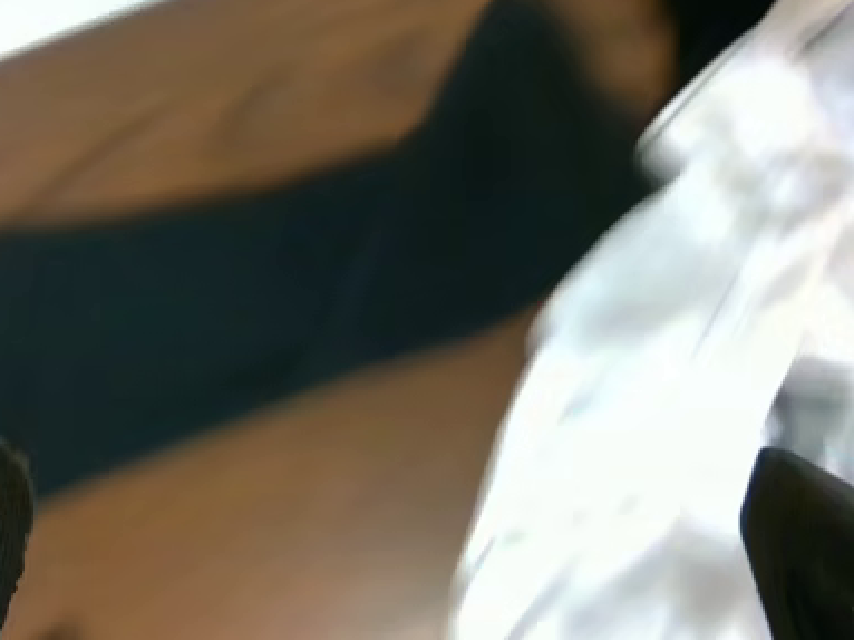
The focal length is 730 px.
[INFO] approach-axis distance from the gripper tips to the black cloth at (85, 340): 25.9cm
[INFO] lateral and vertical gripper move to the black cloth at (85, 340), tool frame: left 16.6cm; down 14.3cm
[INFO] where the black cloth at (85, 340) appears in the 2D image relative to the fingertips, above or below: above
